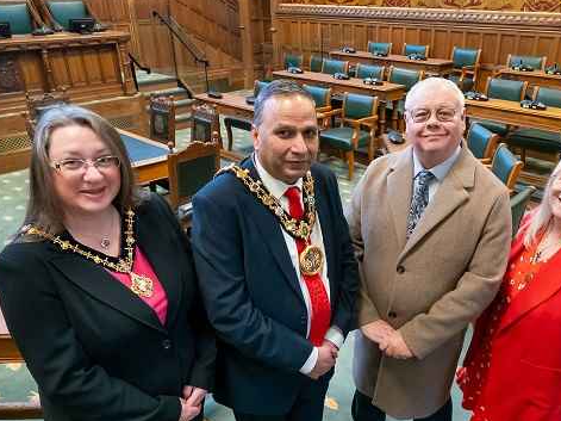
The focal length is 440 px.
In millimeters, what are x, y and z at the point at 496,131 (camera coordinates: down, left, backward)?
(-1002, -2750, -5465)

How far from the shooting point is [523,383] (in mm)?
1540

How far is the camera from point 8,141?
604cm

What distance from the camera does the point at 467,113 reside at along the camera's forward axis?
17.7ft

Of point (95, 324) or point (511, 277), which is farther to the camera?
point (511, 277)

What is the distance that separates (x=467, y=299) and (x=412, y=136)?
57cm

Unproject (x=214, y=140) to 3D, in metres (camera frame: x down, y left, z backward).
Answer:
(-0.68, 0.63, -4.26)

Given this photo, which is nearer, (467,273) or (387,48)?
(467,273)

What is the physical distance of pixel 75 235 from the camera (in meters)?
1.22

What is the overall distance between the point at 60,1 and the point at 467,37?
7791 millimetres

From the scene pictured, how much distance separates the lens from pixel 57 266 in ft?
3.81

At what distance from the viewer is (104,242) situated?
126 cm

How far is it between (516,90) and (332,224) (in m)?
5.35

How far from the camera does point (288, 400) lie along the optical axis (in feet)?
5.00

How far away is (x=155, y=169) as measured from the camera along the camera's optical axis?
4097 millimetres

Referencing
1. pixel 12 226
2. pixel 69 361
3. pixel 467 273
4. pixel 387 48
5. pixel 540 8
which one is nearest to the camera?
pixel 69 361

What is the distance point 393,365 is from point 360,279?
354 millimetres

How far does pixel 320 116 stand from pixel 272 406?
15.8ft

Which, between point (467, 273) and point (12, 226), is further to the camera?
point (12, 226)

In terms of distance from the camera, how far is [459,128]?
4.66 ft

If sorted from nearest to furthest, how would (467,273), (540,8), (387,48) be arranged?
(467,273) < (540,8) < (387,48)

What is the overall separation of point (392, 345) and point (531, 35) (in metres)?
8.27

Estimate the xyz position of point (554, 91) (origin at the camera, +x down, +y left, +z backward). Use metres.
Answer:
(-1.48, -3.41, -5.30)
